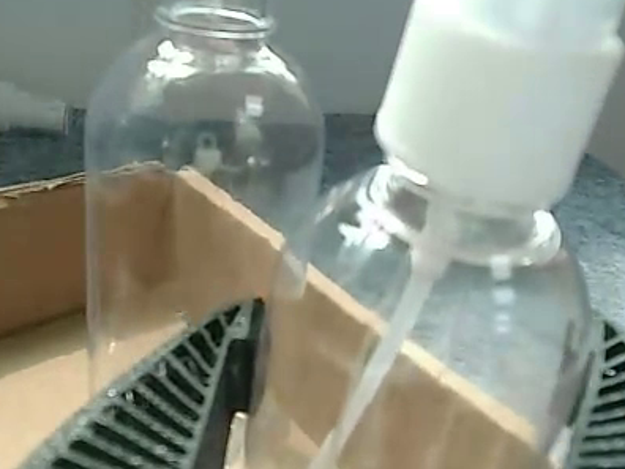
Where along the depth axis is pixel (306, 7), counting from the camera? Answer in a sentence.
Seen from the camera, pixel (306, 7) lies at a depth of 0.384 meters.
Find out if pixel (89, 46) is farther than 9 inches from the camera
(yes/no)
yes
